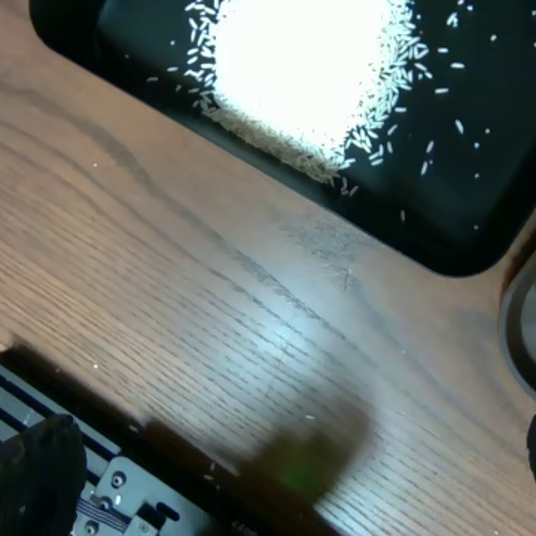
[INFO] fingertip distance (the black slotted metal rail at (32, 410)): 0.276m.
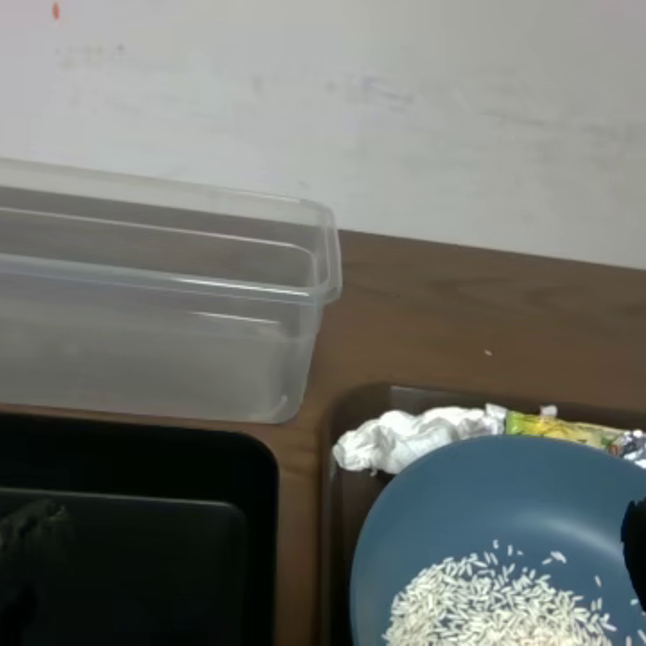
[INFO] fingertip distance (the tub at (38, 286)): 0.253m.
